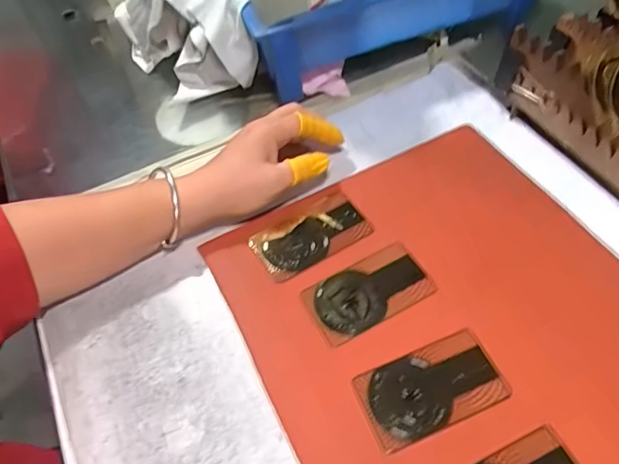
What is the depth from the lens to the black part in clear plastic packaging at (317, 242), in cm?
37.7
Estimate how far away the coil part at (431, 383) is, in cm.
30.3
